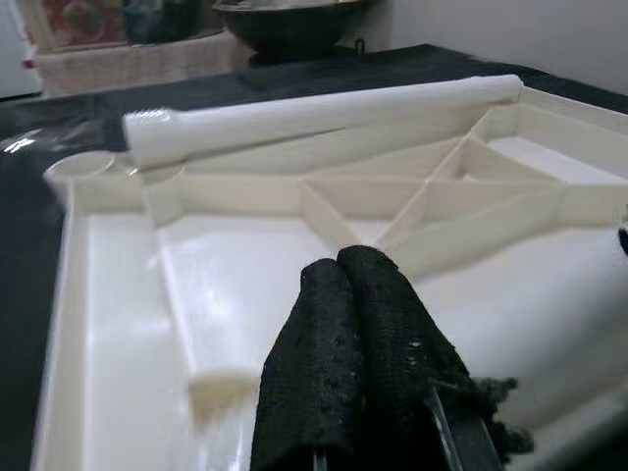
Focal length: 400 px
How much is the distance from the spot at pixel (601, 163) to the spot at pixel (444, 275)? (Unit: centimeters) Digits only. 25.7
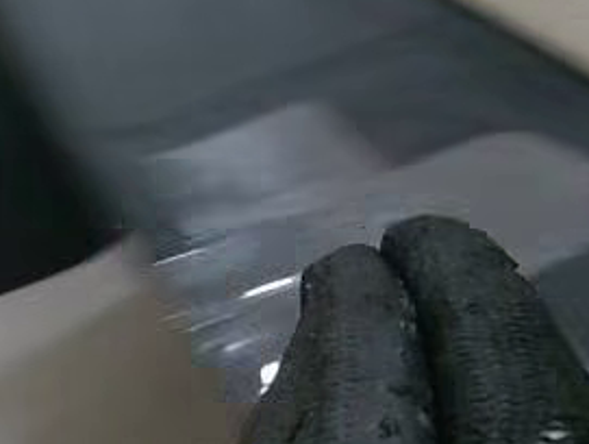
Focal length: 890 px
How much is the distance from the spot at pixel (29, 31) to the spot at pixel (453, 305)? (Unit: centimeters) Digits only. 32.5
